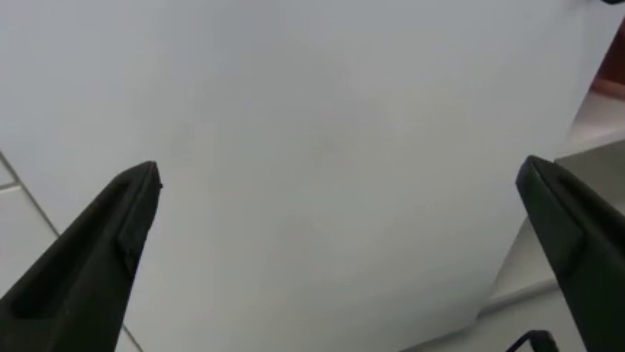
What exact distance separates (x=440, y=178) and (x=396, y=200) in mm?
35

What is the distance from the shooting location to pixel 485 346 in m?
0.701

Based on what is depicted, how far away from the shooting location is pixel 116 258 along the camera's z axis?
0.100m

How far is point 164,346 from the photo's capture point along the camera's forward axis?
1.229 feet

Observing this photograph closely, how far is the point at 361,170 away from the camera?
0.992 ft

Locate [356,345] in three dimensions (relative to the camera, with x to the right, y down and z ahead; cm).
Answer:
(4.9, 19.1, 52.0)

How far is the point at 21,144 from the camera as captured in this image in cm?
20.7

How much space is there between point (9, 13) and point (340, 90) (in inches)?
5.77

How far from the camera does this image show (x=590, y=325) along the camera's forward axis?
0.097m

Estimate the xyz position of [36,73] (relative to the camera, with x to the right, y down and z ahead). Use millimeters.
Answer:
(-108, -40, 188)

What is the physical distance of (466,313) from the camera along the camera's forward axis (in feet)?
1.904

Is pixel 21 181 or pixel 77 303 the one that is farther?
pixel 21 181

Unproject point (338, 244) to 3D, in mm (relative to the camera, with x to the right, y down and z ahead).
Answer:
(20, 52, 356)

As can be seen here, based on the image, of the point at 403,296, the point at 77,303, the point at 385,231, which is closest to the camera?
the point at 77,303

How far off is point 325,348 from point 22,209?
35.0cm

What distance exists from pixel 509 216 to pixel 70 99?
0.367 m

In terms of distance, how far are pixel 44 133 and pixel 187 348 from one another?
0.807ft

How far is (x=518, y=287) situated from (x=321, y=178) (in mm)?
459

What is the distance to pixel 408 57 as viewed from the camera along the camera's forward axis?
251 millimetres

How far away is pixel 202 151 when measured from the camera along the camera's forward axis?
0.807ft

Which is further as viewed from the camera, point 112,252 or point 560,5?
point 560,5

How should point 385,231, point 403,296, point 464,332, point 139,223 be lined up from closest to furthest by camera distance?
point 139,223
point 385,231
point 403,296
point 464,332

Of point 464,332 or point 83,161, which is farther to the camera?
point 464,332
